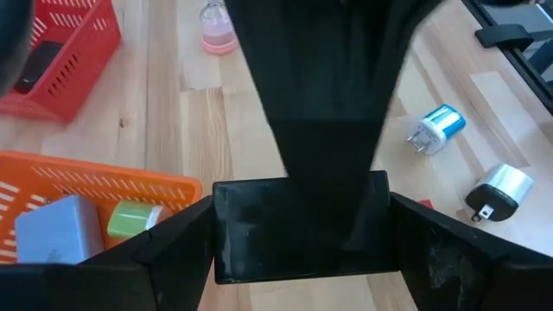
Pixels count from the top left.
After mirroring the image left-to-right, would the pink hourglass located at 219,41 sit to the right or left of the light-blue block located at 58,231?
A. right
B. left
B

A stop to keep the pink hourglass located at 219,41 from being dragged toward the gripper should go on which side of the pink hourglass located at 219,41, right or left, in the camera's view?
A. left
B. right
B

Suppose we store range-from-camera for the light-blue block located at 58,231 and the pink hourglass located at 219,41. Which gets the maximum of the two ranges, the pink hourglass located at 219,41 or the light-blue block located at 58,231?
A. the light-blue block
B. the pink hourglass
B

